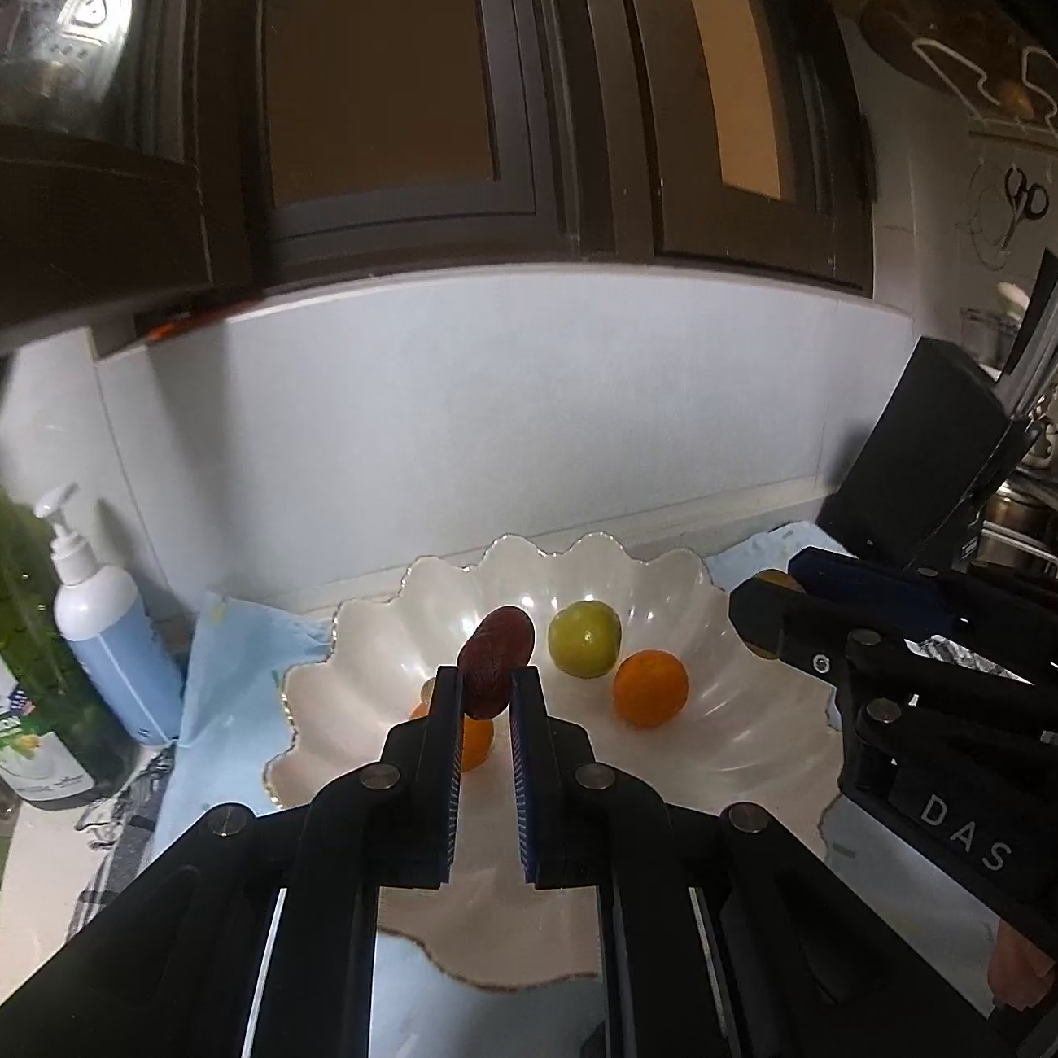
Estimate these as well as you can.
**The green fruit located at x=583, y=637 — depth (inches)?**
Approximately 11.6 in

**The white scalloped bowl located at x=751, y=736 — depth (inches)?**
Approximately 9.3 in

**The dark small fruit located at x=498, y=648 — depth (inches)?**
Approximately 4.9 in

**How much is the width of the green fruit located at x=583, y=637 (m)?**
Approximately 0.045 m

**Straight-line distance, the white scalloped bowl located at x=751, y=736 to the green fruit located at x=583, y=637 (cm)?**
Approximately 11.8 cm

